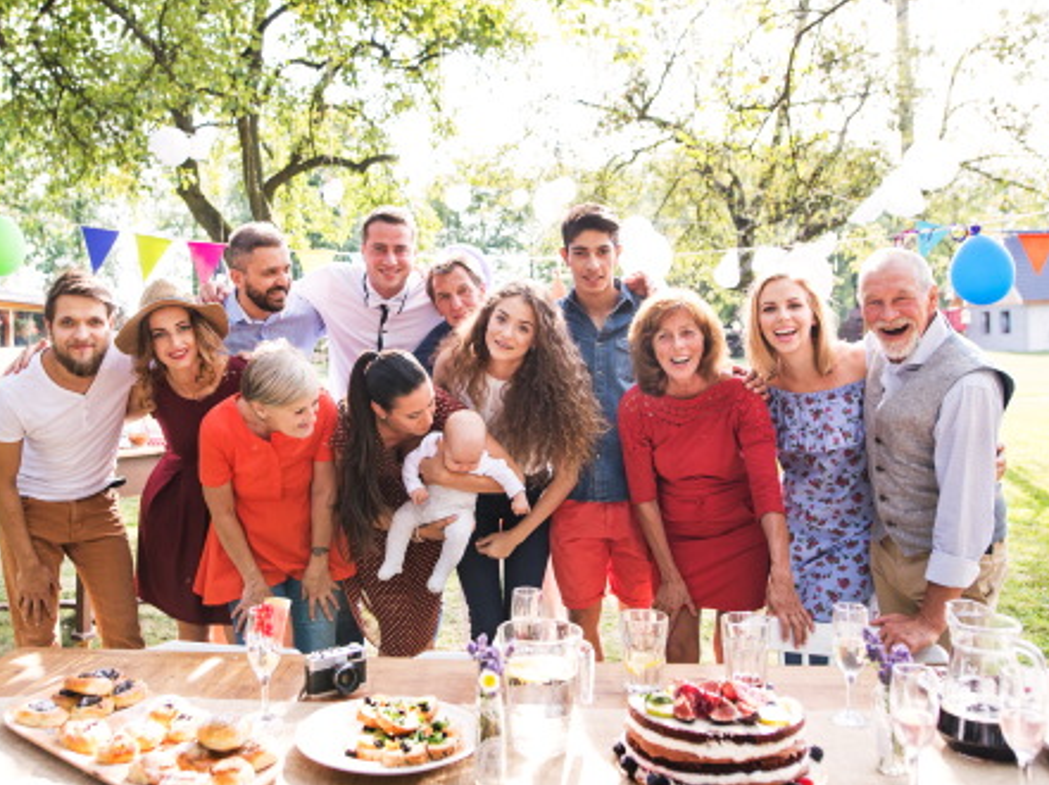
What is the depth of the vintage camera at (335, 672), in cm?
200.2
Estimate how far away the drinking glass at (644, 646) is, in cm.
184.4
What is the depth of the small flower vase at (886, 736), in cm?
165.0
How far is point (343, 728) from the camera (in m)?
1.73
